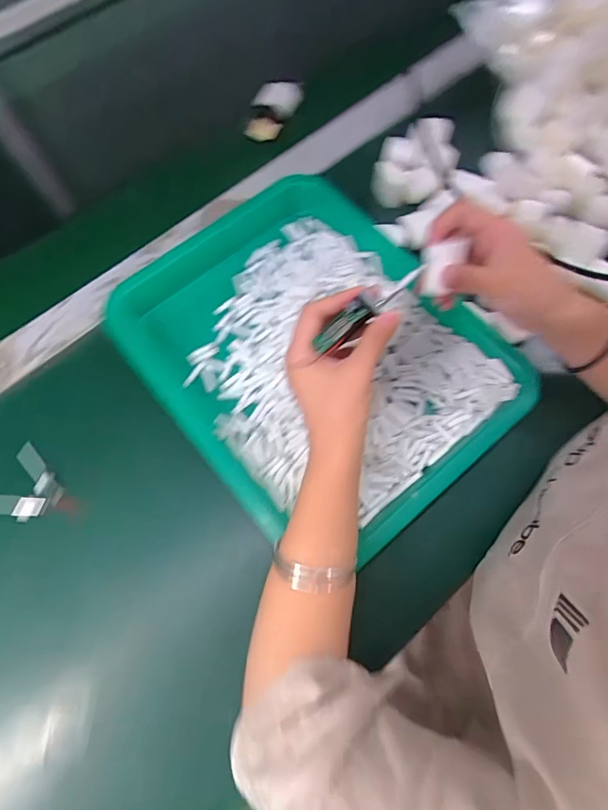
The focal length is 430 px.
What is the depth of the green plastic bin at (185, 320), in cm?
41.0
